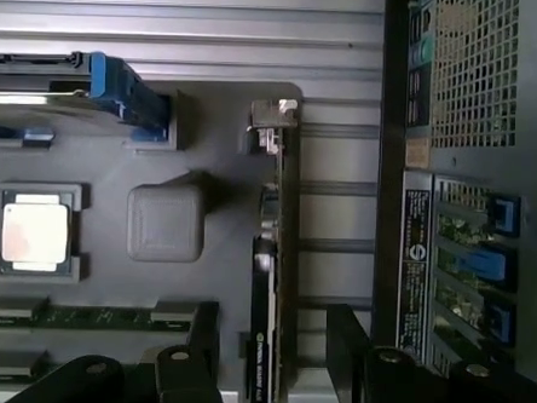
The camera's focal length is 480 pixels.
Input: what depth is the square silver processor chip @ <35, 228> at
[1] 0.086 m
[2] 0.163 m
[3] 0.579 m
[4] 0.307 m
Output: [4]
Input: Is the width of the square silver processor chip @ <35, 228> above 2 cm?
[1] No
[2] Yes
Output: [2]
